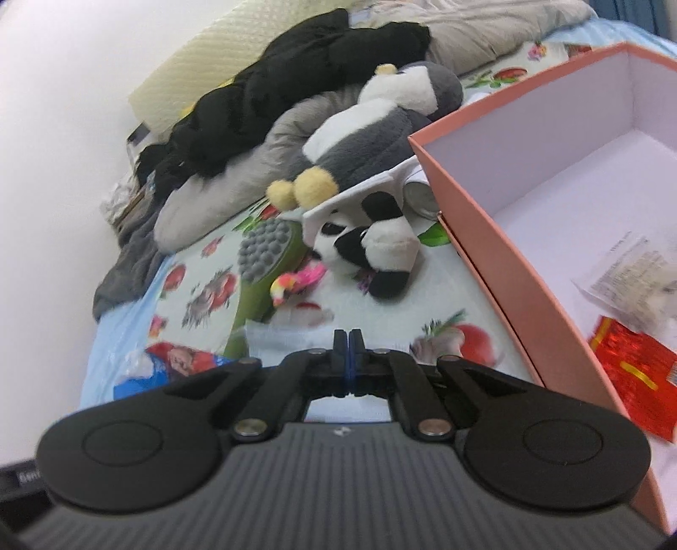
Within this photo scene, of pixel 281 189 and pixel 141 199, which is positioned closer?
pixel 281 189

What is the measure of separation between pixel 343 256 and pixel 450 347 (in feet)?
0.432

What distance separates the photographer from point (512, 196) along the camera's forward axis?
0.279 m

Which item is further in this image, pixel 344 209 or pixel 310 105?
pixel 310 105

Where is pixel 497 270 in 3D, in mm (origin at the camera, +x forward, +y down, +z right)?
(164, 5, 88)

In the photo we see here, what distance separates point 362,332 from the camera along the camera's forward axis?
11.49 inches

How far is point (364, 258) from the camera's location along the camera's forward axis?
0.298 metres

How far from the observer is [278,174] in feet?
1.820

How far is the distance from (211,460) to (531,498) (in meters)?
0.055

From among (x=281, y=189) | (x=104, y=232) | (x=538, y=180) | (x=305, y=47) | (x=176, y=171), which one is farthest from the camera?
(x=104, y=232)

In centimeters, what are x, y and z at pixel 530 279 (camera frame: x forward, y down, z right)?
(11.5, 0.7, 7.8)

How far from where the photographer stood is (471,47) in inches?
18.59

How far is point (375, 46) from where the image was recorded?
436 mm

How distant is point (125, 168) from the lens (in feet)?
5.198

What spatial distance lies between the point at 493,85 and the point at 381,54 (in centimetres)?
20.1

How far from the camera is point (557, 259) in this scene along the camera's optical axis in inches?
8.82

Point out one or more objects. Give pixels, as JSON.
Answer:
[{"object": "pale mask", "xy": [275, 334]}, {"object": "pink box", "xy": [508, 271]}]

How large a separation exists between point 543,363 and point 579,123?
256 millimetres
